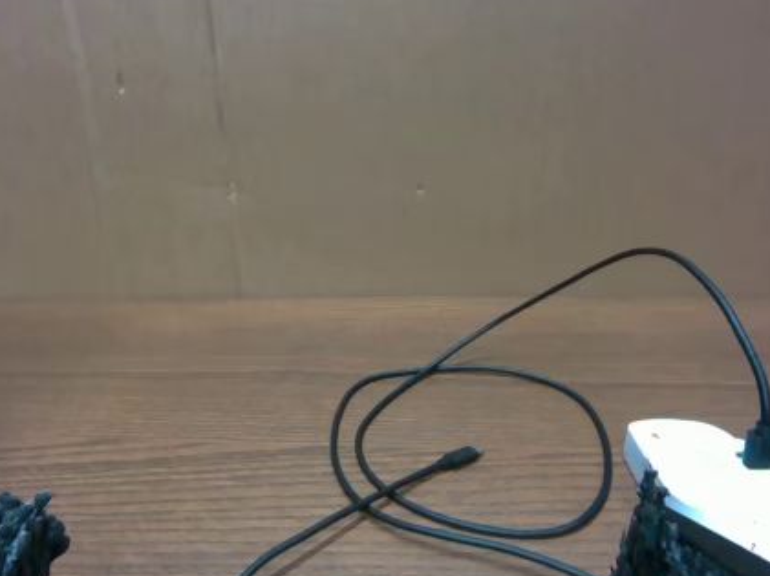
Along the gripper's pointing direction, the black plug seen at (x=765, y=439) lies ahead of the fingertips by 159mm.
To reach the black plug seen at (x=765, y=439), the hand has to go right.
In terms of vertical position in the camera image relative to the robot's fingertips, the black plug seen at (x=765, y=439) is further up.
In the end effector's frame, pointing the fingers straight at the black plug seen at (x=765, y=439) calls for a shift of 202mm right and 100mm down.
